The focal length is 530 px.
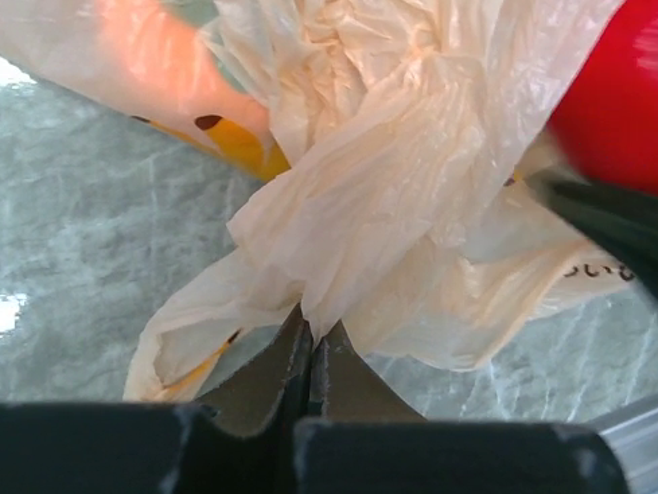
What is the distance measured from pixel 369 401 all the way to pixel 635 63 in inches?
3.82

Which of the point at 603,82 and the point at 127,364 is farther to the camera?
the point at 127,364

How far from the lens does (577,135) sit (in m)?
0.133

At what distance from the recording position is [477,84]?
12.5cm

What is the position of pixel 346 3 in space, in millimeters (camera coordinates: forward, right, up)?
(143, 5, 66)

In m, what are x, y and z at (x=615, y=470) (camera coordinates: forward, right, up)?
(0.032, 0.018, -0.014)

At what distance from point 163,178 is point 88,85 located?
4.1cm

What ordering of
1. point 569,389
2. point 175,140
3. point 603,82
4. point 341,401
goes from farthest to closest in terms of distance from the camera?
1. point 569,389
2. point 175,140
3. point 603,82
4. point 341,401

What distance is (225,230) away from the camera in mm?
216

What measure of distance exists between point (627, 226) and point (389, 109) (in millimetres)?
65

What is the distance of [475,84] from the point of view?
12.5cm

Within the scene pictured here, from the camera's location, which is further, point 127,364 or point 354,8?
point 127,364

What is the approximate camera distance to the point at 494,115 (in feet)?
0.410

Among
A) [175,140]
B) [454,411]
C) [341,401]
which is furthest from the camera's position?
[454,411]

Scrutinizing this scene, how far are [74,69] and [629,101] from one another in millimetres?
170

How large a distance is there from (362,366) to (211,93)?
0.118 meters

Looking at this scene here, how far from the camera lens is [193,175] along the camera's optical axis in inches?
8.15

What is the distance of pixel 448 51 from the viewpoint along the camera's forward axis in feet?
0.415

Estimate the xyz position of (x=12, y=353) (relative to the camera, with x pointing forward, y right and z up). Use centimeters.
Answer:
(19.4, -11.6, -3.9)

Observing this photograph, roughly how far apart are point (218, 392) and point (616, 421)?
0.329 metres

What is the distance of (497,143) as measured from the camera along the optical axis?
12.8 cm

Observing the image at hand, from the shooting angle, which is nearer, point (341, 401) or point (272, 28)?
point (341, 401)

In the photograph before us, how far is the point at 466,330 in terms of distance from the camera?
19.4cm
